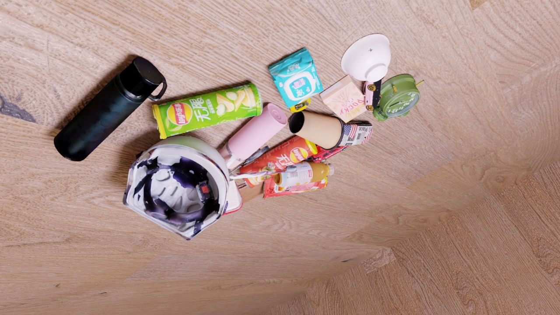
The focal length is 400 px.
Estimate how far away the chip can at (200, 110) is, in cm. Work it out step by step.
Edges: (156, 121), (260, 95)
Real span across the view ~ 22.2 cm
Span in pixels = sqrt((260 - 156)**2 + (121 - 95)**2) = 107 px
Depth = focal length * real span / span in pixels = 400 * 22.2 / 107 = 83.0 cm
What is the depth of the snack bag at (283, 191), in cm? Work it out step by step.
Edges: (263, 188), (327, 180)
Real span across the view ~ 20.5 cm
Span in pixels = sqrt((327 - 263)**2 + (188 - 180)**2) = 64 px
Depth = focal length * real span / span in pixels = 400 * 20.5 / 64 = 128.1 cm
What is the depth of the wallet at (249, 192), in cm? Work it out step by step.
Edges: (240, 193), (263, 183)
Real span across the view ~ 8.1 cm
Span in pixels = sqrt((263 - 240)**2 + (193 - 183)**2) = 25 px
Depth = focal length * real span / span in pixels = 400 * 8.1 / 25 = 129.6 cm
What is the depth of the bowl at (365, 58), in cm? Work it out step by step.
Edges: (341, 58), (390, 58)
Real span across the view ~ 11.0 cm
Span in pixels = 390 - 341 = 49 px
Depth = focal length * real span / span in pixels = 400 * 11.0 / 49 = 89.8 cm
